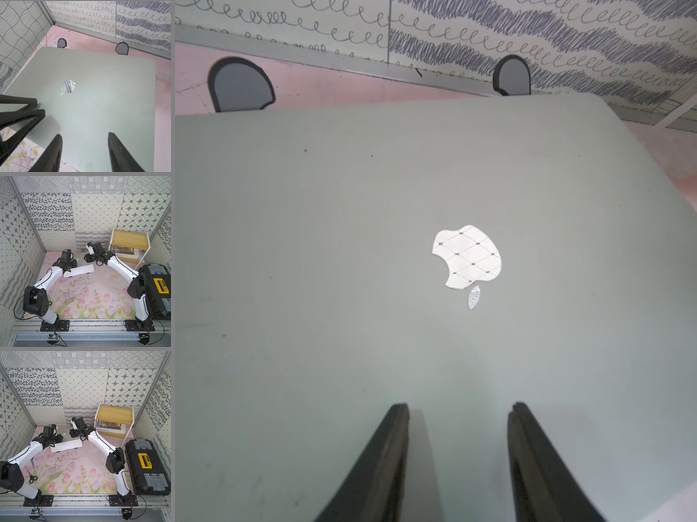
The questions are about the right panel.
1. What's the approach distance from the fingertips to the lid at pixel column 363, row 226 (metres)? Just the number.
0.063
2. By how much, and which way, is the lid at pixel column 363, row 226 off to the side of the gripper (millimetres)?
left: 44
